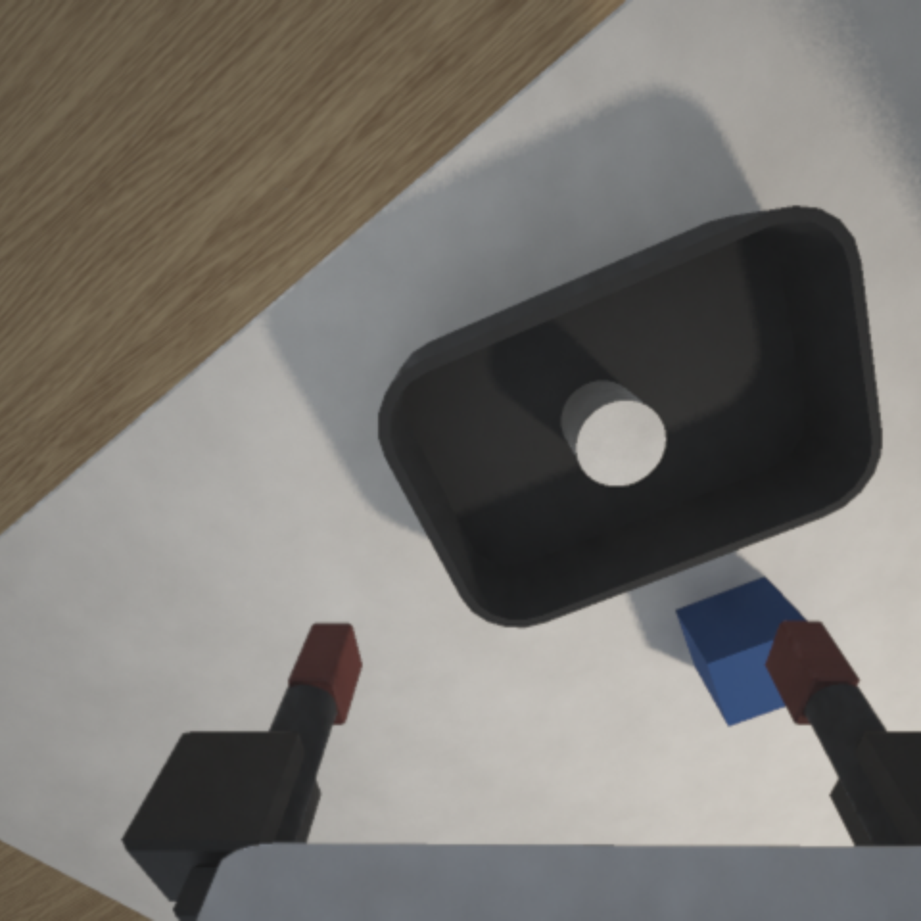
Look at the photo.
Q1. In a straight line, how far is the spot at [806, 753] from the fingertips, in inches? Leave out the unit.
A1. 17.6

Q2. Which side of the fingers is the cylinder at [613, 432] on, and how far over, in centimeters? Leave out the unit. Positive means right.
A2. 3.9

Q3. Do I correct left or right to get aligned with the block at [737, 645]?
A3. right

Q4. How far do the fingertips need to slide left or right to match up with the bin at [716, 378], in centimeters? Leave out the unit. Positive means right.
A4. 10.8

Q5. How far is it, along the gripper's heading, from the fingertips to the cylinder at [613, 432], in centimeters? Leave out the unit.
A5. 15.3

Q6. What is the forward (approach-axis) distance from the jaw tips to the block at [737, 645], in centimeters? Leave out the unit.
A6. 13.9

